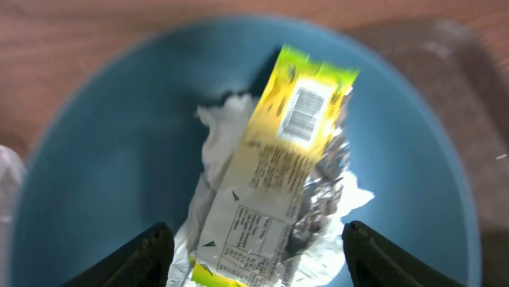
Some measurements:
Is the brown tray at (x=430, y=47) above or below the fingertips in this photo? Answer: above
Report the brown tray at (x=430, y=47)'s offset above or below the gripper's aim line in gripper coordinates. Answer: up 2.0 inches
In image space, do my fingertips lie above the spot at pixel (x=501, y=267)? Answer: yes
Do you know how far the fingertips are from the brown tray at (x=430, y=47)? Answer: approximately 8.4 inches
